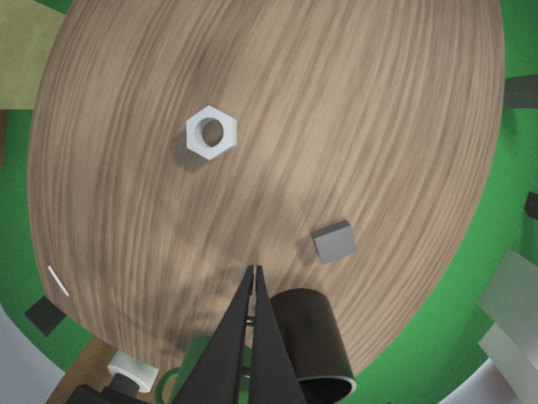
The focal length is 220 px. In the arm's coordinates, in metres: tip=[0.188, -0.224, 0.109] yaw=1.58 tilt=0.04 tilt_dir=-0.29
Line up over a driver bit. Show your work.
Driver bit: pixel (58, 280)
Spot straight below the gripper: (256, 263)
Offset right in the picture ≈ -0.299 m
Offset up in the picture ≈ -0.069 m
Picture right, in the arm's axes = (cos(yaw), sin(yaw)) = (cos(1.58), sin(1.58)) = (-0.009, 1.000)
Picture up, in the arm's axes = (-sin(yaw), cos(yaw)) = (-1.000, -0.009)
Move = offset right × picture right + offset up × picture up = -0.299 × (-0.009, 1.000) + (-0.069) × (-1.000, -0.009) = (0.072, -0.298) m
Goal = tip + move = (0.188, -0.224) + (0.072, -0.298) = (0.260, -0.522) m
Distance to move = √(0.072² + (-0.298)²) = 0.307 m
Already lined up (within 0.02 m)? 0.307 ≥ 0.02, so no
